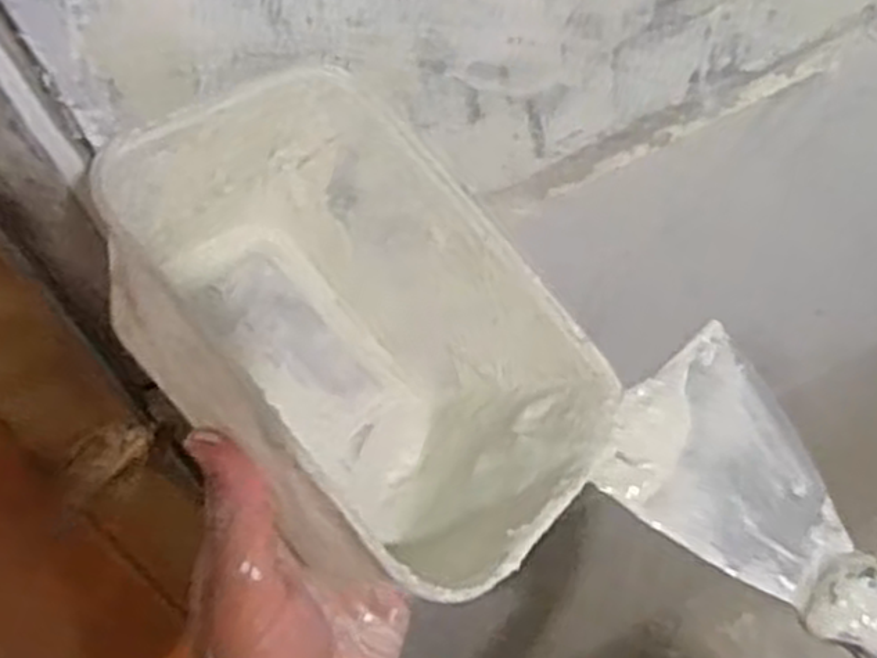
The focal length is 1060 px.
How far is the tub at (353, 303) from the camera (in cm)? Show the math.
Edge pixels: (157, 124), (522, 560)
True size ≈ 20.0 cm
Size in the image = √((522 − 157)² + (560 − 124)²) = 569 px
Distance from the camera = focal length × true size / size in the image = 1060 × 20.0 / 569 = 37.3 cm
